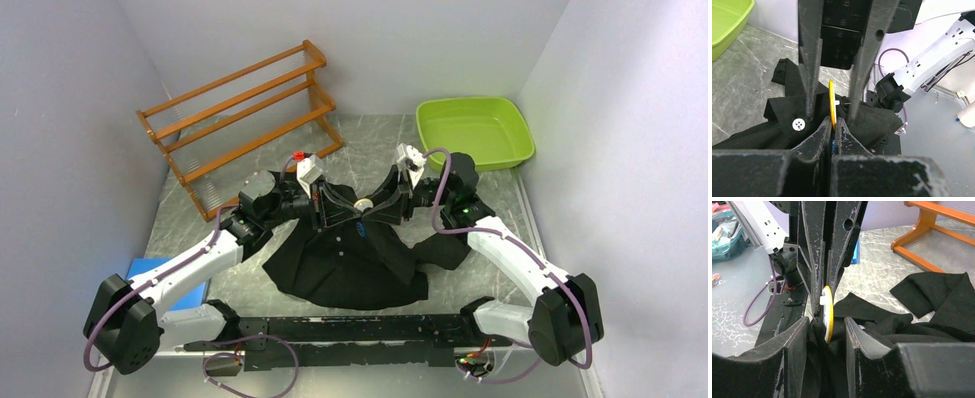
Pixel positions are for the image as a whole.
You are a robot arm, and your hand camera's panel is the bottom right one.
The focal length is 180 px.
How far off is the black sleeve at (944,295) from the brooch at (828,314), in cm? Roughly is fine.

41 centimeters.

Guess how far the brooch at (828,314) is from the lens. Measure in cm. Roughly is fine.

12 centimeters.

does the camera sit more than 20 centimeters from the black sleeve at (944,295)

Yes.

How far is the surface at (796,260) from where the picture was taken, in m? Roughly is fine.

0.49 meters.

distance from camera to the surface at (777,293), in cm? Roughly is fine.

58 centimeters.

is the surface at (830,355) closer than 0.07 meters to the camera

No.

